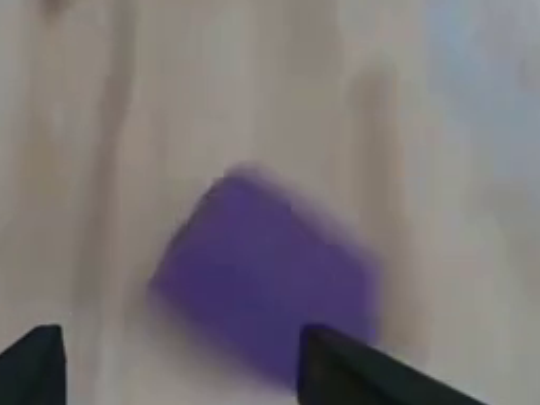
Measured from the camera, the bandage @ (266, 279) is 200 millimetres away.
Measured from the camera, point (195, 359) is 219 millimetres away.
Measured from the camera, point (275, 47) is 275 millimetres away.
